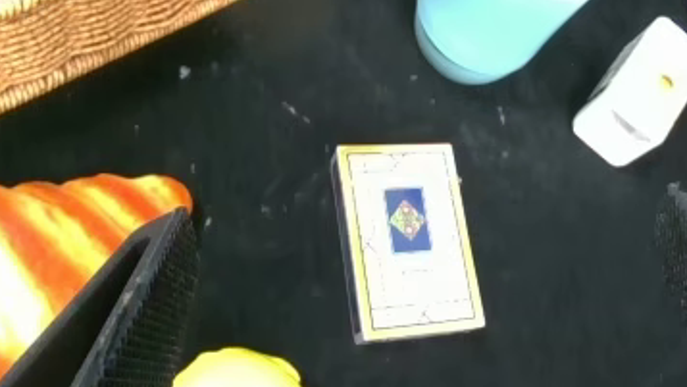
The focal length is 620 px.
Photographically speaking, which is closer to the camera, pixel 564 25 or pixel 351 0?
pixel 351 0

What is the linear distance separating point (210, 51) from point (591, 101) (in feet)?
0.709

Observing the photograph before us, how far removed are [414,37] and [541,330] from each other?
0.182 m

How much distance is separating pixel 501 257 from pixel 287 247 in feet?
0.377

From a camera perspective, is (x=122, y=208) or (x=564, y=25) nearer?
(x=122, y=208)

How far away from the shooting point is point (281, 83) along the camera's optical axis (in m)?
0.338

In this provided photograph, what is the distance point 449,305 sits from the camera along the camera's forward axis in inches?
11.58

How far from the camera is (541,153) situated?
361mm

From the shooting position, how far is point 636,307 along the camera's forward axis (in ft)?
1.106

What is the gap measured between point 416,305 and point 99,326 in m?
0.213

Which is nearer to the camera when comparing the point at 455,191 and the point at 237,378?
the point at 237,378

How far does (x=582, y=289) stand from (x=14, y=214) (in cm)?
27.5

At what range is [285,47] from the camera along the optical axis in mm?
347

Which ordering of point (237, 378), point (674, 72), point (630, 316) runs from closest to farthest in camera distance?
point (237, 378) < point (630, 316) < point (674, 72)

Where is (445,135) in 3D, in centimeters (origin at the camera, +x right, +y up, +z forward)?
(5.8, 3.2, 35.0)

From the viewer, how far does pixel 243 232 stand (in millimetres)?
302

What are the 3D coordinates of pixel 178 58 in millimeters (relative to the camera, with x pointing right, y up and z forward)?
(-84, 68, 329)

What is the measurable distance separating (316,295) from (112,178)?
10.5 centimetres

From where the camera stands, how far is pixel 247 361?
9.20 inches

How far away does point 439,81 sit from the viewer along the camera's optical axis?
36.3 cm

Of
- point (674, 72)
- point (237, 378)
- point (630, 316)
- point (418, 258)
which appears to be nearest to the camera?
point (237, 378)

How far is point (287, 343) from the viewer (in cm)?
28.6

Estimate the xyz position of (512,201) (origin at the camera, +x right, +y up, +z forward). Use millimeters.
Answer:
(95, -5, 345)
